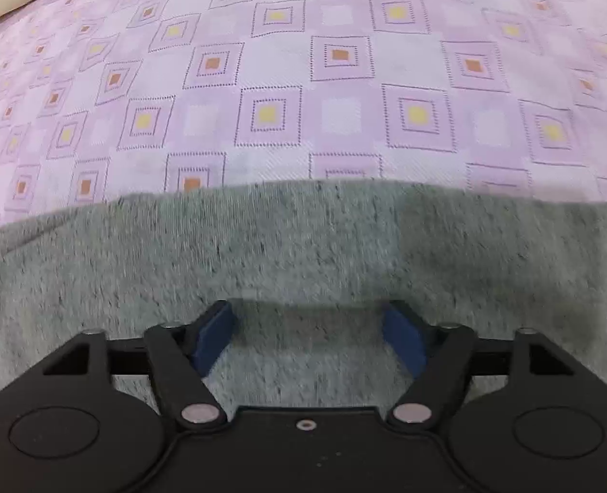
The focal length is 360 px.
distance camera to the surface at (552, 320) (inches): 5.3
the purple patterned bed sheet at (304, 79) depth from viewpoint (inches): 8.1
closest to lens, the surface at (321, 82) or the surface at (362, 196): surface at (362, 196)
